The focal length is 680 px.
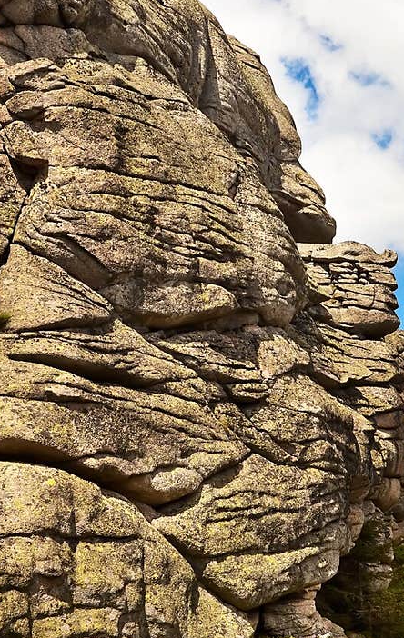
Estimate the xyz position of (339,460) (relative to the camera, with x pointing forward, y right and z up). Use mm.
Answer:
(29969, 6057, -6187)

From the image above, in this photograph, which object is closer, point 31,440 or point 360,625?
point 31,440

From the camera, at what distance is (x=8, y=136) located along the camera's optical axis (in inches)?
1067

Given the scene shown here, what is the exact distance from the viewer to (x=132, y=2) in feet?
111

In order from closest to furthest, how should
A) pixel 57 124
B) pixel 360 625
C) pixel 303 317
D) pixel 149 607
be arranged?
1. pixel 149 607
2. pixel 57 124
3. pixel 360 625
4. pixel 303 317

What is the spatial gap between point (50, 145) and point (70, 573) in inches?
623

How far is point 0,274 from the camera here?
2444 centimetres

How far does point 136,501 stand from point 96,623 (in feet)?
15.5

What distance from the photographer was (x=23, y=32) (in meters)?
29.4

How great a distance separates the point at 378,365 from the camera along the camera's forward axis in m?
43.0

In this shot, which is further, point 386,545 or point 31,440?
point 386,545

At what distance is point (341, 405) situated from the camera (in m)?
34.1

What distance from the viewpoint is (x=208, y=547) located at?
936 inches

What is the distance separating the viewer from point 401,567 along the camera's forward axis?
41.3 m

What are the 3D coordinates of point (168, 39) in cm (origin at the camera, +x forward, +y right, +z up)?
(3715, -181, 1534)

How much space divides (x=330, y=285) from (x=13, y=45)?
2698 centimetres

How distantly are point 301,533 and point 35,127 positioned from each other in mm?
19074

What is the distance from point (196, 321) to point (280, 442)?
604 centimetres

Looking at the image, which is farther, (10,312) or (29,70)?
(29,70)

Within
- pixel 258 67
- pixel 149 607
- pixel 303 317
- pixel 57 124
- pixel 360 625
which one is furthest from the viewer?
pixel 258 67

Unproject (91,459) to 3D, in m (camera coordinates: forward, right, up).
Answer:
(22.41, -3.59, -4.56)

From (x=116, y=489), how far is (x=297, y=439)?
855 centimetres

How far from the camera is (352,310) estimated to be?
46.0 m
